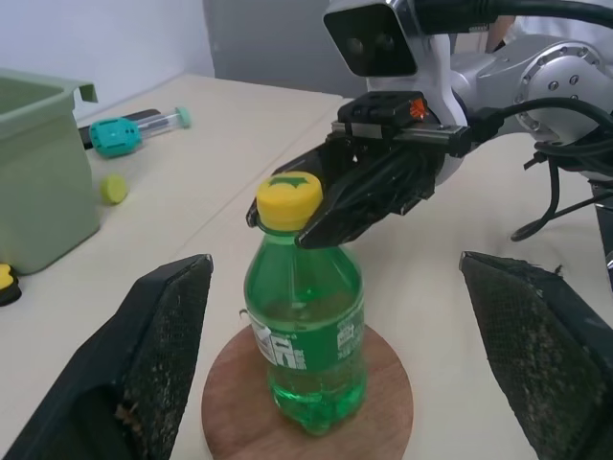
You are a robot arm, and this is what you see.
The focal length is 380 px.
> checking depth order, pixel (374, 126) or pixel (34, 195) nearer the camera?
pixel (374, 126)
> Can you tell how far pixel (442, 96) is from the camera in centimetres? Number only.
19.3
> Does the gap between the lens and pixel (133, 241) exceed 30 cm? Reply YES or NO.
YES
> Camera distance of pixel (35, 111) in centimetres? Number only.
30.0
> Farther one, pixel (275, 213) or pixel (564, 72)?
pixel (564, 72)
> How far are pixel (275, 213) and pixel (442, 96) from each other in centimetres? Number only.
11.2
